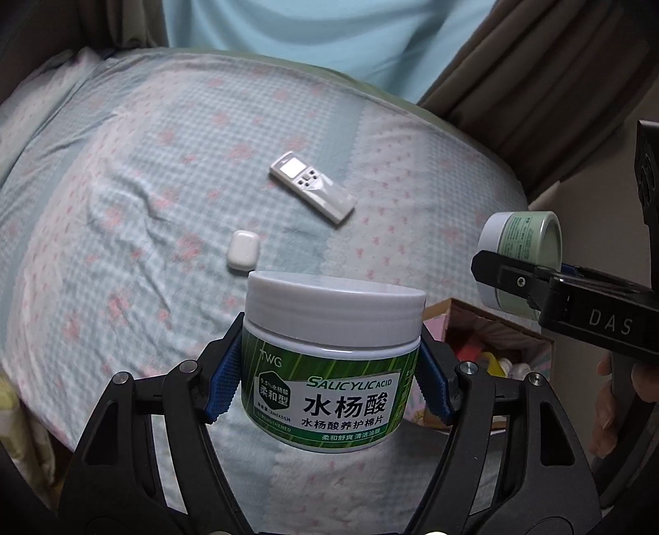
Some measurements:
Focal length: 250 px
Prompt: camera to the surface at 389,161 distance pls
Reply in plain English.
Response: It's 50.3 centimeters away.

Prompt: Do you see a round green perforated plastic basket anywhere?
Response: nope

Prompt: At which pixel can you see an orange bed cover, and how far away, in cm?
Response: I don't see any orange bed cover in this image.

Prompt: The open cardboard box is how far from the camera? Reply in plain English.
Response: The depth is 37.7 centimeters.

